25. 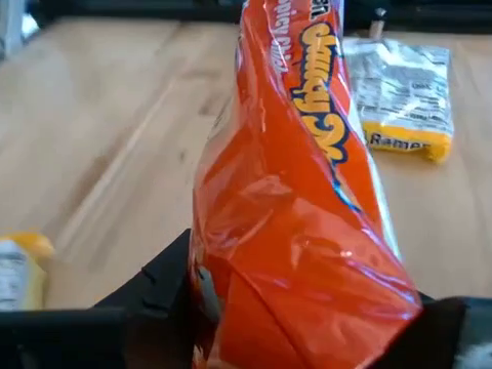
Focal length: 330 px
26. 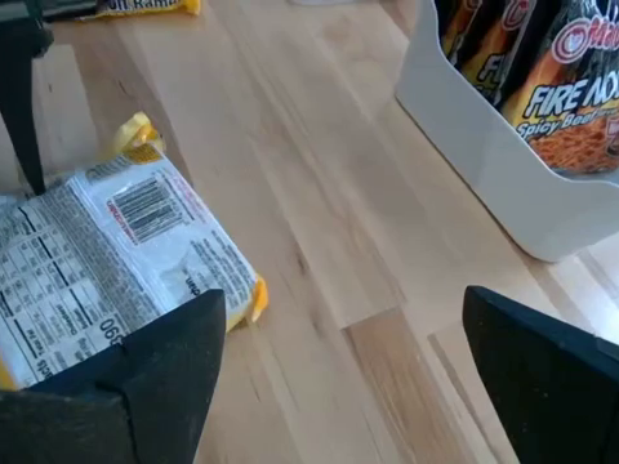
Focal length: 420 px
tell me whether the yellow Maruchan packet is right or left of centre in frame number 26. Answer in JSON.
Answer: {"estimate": "left"}
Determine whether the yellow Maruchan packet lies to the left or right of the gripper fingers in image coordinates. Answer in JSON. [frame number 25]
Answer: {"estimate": "right"}
